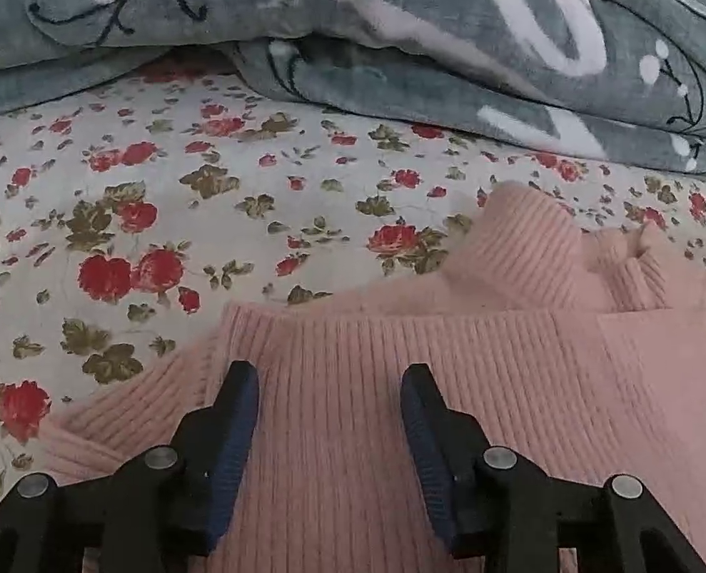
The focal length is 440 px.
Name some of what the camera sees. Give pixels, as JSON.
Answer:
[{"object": "pink ribbed knit sweater", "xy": [479, 410]}]

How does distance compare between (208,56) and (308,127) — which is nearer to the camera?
(308,127)

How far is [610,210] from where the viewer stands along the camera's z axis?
0.232 meters

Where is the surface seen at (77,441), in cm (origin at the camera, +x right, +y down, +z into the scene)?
(-7.6, 4.5, 9.9)

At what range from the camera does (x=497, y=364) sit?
0.134 m

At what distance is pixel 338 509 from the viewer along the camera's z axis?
99 mm

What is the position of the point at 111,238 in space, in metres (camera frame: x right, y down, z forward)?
(-0.100, -0.019, 0.161)

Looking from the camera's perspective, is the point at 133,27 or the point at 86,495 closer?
the point at 86,495

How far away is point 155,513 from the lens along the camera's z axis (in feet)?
0.201

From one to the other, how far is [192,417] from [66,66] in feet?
0.790

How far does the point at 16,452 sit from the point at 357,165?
0.189 m

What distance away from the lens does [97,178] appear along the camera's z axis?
18.1 cm

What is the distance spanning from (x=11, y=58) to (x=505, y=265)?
0.284m

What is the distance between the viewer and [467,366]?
13.3cm

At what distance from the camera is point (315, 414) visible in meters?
0.118

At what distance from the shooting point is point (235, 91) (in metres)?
0.240

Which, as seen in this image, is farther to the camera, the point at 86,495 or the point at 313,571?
the point at 313,571

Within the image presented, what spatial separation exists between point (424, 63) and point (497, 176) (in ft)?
0.252
